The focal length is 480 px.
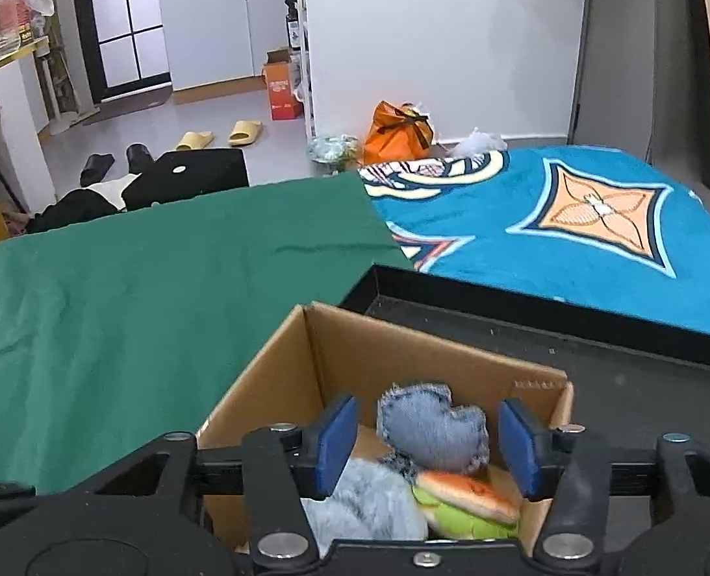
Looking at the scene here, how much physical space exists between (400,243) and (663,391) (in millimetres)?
292

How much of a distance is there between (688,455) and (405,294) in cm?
34.1

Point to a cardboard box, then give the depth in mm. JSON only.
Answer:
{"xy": [277, 362], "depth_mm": 254}

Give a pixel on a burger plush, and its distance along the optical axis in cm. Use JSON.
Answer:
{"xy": [466, 504], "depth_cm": 21.2}

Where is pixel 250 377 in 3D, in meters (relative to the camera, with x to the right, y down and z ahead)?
(-0.052, 0.044, 0.232)

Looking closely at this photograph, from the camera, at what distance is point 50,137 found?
2479mm

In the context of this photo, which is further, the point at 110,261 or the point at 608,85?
the point at 608,85

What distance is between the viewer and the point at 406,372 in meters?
0.259

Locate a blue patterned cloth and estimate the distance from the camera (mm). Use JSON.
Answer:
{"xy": [595, 226], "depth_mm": 478}

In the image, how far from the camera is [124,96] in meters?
2.826

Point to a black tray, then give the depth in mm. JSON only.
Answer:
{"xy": [673, 375], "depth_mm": 305}

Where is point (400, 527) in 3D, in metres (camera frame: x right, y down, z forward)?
(0.017, 0.107, 0.197)

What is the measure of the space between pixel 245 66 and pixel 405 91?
1.316 meters

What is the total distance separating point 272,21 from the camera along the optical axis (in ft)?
7.398

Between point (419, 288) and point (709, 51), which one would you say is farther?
point (709, 51)

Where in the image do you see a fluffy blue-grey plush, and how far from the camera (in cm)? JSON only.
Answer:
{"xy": [362, 504], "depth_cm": 20.4}

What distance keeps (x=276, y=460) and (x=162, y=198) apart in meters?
1.178

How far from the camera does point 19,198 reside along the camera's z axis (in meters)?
1.446

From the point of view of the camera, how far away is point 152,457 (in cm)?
8.5

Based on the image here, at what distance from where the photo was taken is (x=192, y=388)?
1.216 feet

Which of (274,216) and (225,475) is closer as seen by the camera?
(225,475)

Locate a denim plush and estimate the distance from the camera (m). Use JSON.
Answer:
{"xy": [433, 430], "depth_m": 0.248}

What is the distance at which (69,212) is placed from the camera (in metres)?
1.139
